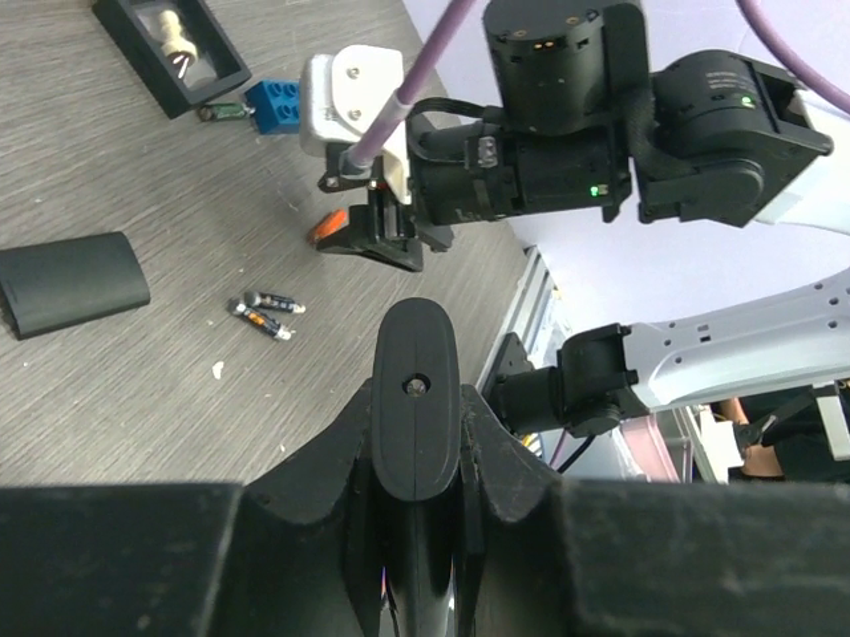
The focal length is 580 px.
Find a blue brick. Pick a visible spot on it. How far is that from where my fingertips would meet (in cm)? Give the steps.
Where the fingertips would meet: at (414, 391), depth ≈ 14.9 cm
Blue brick: at (271, 96), depth ≈ 39.5 cm
Forward = object depth − fingertip depth = 39.5 − 14.9 = 24.6 cm
Right of the fingertips ≈ -10.4 cm
Down from the fingertips ≈ -17.3 cm
Total distance = √(forward² + right² + down²) = √(24.6² + (-10.4)² + (-17.3)²) = 31.8 cm
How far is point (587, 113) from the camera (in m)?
0.277
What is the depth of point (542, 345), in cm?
74.8
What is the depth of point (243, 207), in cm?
37.2
